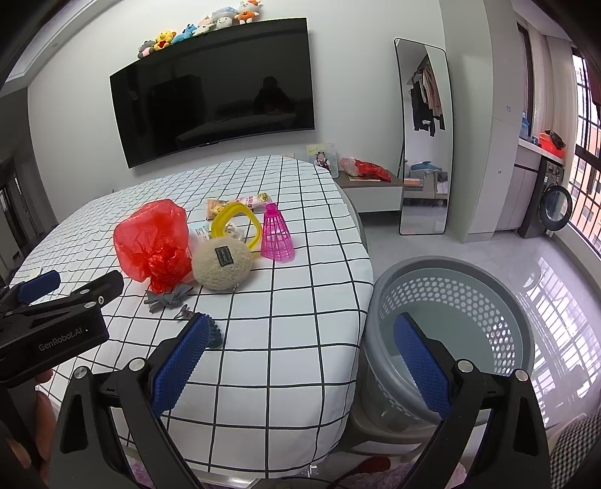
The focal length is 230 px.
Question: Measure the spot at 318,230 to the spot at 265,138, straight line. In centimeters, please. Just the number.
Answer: 128.1

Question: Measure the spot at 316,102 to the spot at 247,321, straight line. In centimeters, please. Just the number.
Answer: 144.7

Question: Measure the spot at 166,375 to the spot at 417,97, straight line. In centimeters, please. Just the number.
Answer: 168.7

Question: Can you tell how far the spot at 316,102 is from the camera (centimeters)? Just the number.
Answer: 122.7

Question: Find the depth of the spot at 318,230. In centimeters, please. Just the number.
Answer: 35.3

